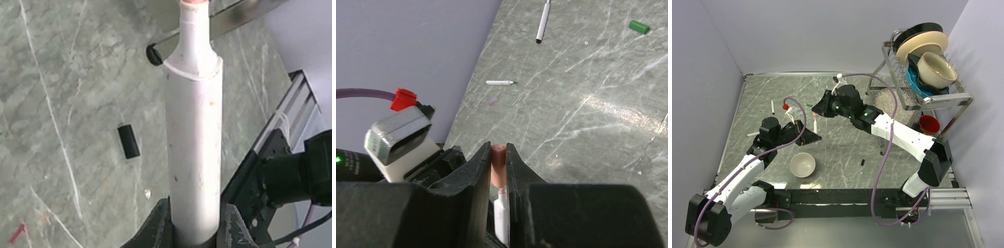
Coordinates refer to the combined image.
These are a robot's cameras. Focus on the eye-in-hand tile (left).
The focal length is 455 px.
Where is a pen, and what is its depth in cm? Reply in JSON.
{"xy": [195, 108], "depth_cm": 9.3}
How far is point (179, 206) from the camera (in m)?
0.110
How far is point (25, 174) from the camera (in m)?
0.327
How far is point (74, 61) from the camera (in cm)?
38.7
